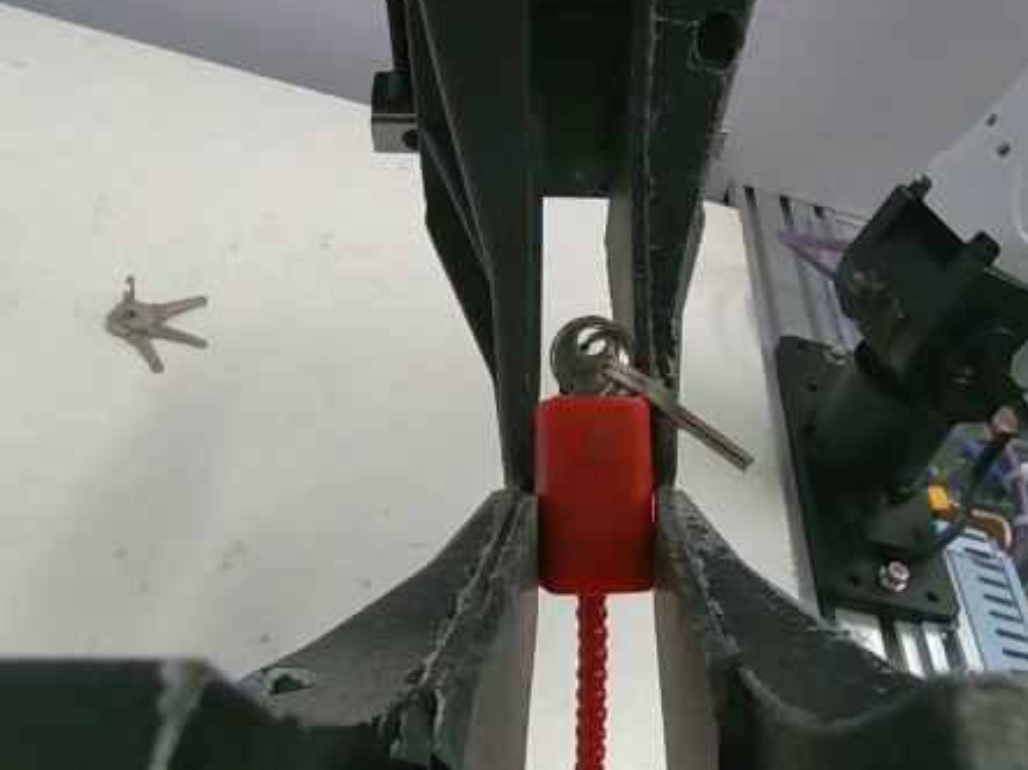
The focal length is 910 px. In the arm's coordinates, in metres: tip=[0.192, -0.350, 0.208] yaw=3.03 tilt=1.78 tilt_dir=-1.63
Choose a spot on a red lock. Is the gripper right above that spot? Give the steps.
Red lock: pixel (597, 474)
Going straight down, the gripper lands at: (595, 511)
Error right in the image: about -0.002 m
Error up in the image: about -0.002 m
Image right, in the arm's axes = (cos(yaw), sin(yaw)) = (cos(3.03), sin(3.03)) = (-0.994, 0.111)
Image up, in the arm's axes = (-sin(yaw), cos(yaw)) = (-0.111, -0.994)
Move = error right * image right + error up * image up = -0.002 * (-0.994, 0.111) + (-0.002) * (-0.111, -0.994) = (0.002, 0.002) m
Target = tip + move = (0.192, -0.350) + (0.002, 0.002) = (0.194, -0.348) m
Distance to move = sqrt(0.002^2 + 0.002^2) = 0.003 m
Lined up (within 0.02 m)? 0.003 < 0.02, so yes
